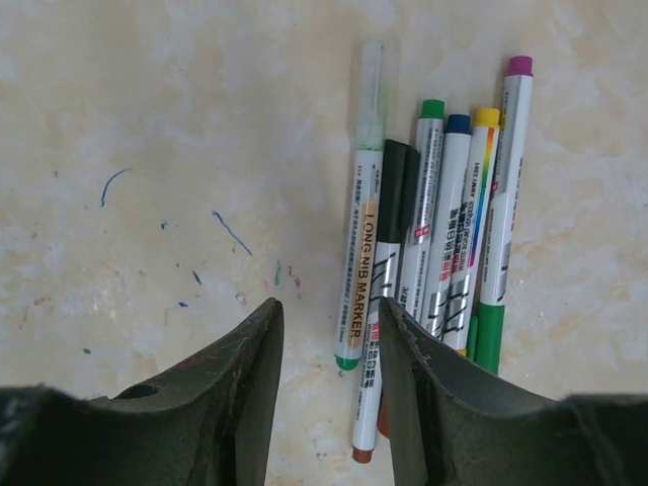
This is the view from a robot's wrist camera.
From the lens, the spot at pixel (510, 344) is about 192 millimeters away.
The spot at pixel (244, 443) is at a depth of 84 millimeters.
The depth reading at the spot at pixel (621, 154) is 179 millimeters.
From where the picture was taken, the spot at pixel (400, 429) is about 96 millimeters away.
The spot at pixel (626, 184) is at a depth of 180 millimeters.
